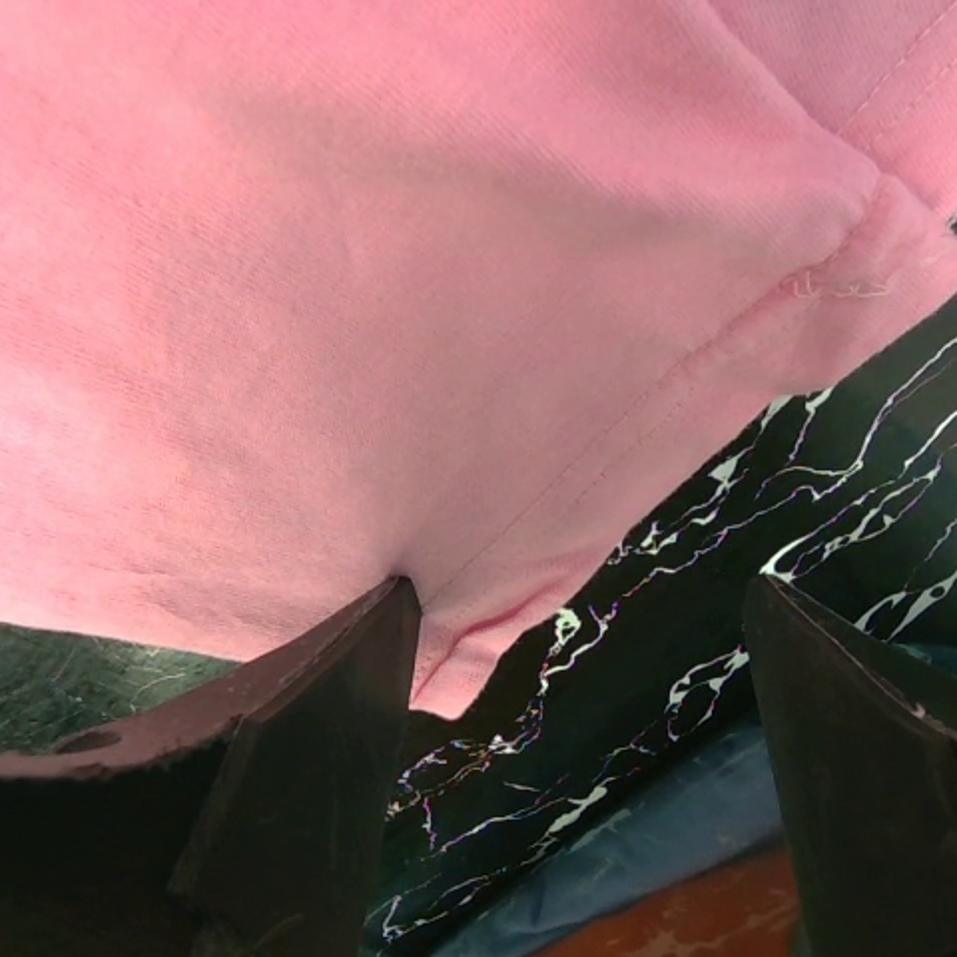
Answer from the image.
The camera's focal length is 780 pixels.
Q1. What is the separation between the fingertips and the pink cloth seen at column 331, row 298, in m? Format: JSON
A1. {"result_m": 0.070}

